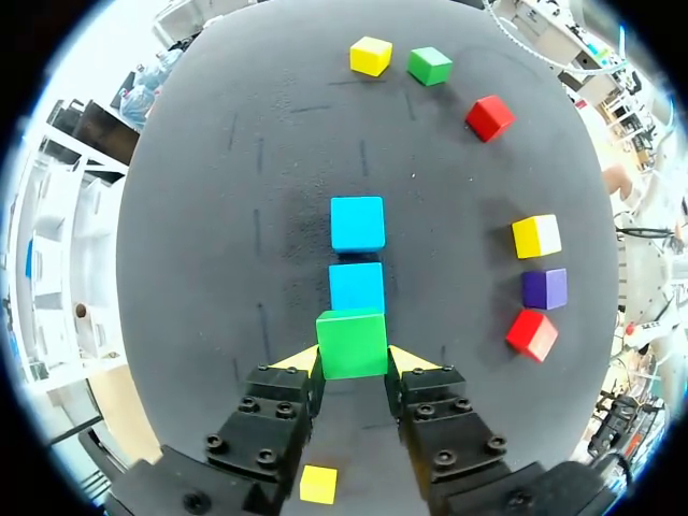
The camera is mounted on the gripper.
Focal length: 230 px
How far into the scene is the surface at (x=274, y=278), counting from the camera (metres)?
0.156
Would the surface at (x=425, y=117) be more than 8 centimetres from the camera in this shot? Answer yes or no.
Yes.
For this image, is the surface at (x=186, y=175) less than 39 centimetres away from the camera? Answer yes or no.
Yes.
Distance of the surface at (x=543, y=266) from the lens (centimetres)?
15.5
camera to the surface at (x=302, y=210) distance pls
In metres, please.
0.158
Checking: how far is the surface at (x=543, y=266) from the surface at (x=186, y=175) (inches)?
13.6
